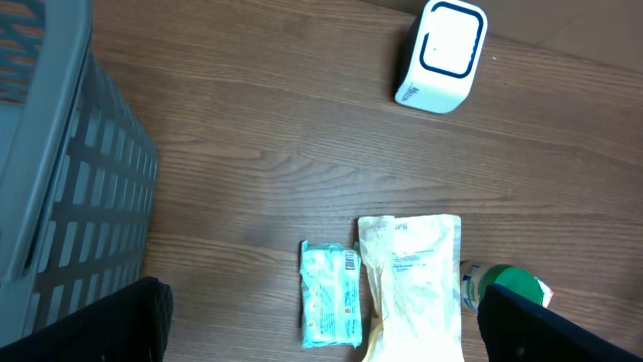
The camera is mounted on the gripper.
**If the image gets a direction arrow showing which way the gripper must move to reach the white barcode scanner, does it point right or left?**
right

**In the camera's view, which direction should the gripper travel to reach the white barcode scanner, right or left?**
right

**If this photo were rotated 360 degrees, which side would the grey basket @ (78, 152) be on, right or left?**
left

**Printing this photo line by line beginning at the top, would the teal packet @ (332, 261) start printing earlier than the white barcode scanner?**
no

